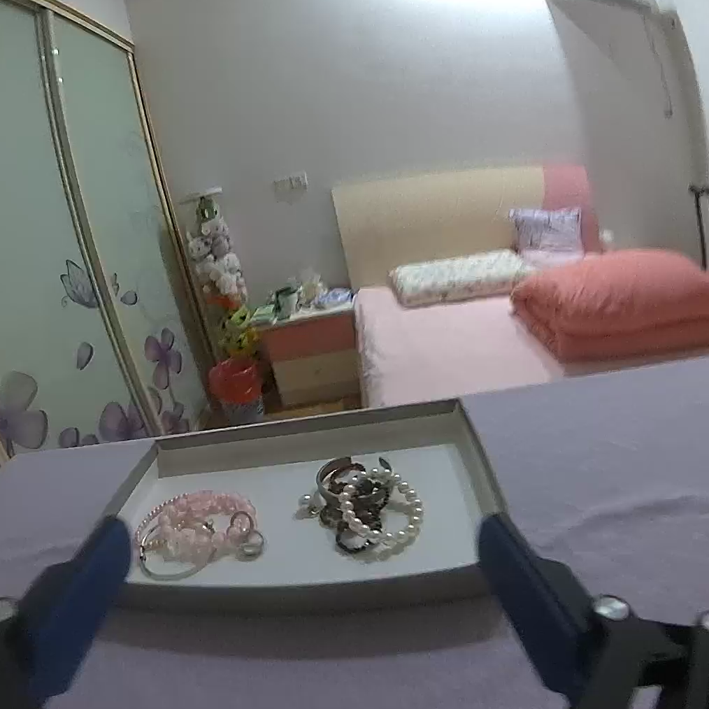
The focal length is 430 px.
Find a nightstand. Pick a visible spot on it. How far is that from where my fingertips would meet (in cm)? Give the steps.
Where the fingertips would meet: at (309, 520), depth ≈ 12.9 cm
Nightstand: at (309, 348), depth ≈ 204.5 cm
Forward = object depth - fingertip depth = 204.5 - 12.9 = 191.6 cm
Right of the fingertips ≈ 1.6 cm
Down from the fingertips ≈ -29.2 cm
Total distance = √(forward² + right² + down²) = √(191.6² + 1.6² + (-29.2)²) = 193.8 cm
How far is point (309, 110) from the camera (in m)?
1.838
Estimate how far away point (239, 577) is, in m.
0.292
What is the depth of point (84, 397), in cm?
132.5
